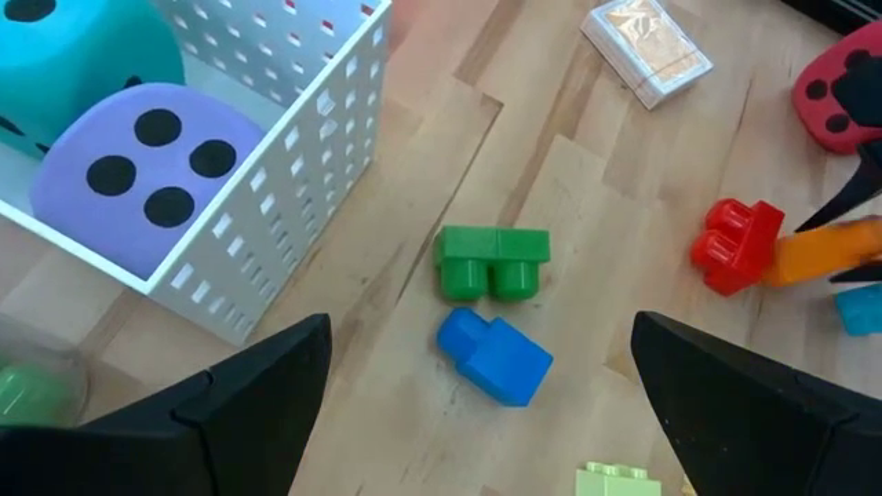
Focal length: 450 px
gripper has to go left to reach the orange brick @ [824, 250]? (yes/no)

no

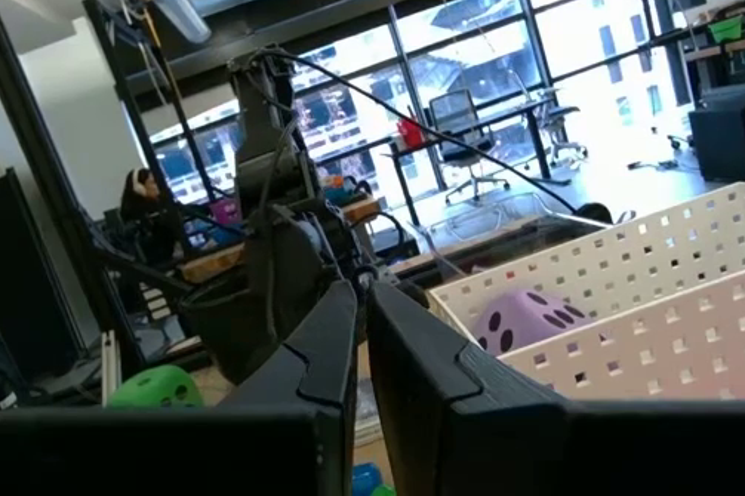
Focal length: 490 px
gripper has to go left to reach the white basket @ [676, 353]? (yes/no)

no

